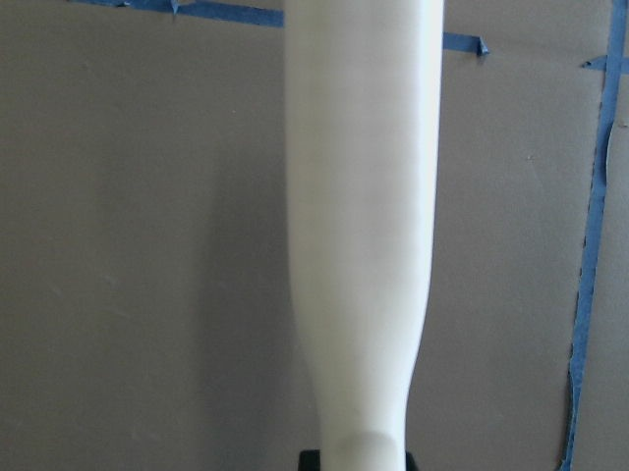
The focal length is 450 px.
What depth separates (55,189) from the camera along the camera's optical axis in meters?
0.27

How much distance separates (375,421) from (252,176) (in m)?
0.18

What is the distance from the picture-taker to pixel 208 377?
0.904 ft

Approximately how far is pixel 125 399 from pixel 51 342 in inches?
2.18

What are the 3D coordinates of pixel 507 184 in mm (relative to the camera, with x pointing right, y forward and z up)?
(119, 282, 30)

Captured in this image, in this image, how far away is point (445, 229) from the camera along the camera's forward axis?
0.920ft

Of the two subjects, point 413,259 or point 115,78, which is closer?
point 413,259

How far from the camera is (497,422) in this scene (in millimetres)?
285

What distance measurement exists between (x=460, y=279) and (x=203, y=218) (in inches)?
6.36

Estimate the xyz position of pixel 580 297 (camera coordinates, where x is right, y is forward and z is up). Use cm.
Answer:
(16.7, 28.6, -4.0)

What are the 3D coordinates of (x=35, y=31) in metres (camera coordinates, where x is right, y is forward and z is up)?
(-0.165, 0.266, 0.119)

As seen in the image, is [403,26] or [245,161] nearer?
[403,26]

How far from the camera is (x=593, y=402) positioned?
0.944ft

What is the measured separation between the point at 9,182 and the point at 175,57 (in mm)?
122

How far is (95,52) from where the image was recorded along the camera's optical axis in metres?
0.27

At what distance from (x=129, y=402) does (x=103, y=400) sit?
1.5 cm

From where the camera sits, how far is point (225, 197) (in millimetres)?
274

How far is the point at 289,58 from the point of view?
0.13 metres

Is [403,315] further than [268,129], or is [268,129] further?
[268,129]

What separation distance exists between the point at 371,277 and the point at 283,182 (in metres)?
0.17

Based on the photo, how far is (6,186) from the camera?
267mm
